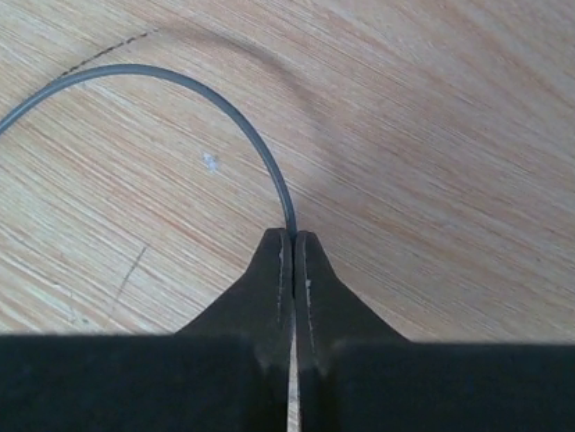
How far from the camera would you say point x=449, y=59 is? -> Looking through the camera, point x=449, y=59 is about 14 cm away.
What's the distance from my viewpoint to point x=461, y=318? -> Point x=461, y=318 has a depth from the camera of 15 cm.
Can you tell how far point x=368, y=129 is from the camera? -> Measured from the camera, point x=368, y=129 is 15 cm away.
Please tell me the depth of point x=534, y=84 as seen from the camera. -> From the lens, point x=534, y=84 is about 14 cm away.
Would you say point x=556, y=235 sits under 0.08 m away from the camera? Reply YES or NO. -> NO
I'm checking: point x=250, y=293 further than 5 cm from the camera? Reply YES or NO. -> YES
